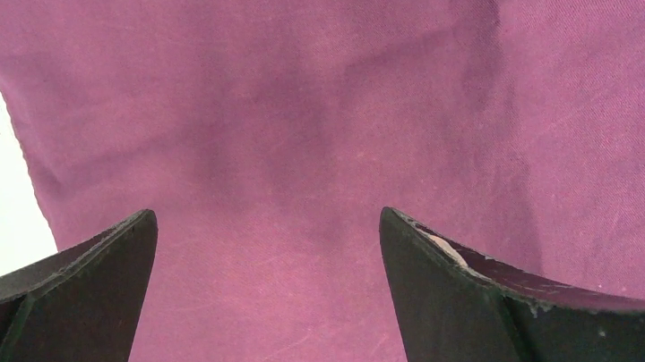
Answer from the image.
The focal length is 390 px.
**Does the extended centerline of the gripper come within 4 centimeters of the cloth at (270, 132)? Return a boolean.**
True

**How far to go forward till I'm level with the cloth at (270, 132)?**
6.6 centimeters.

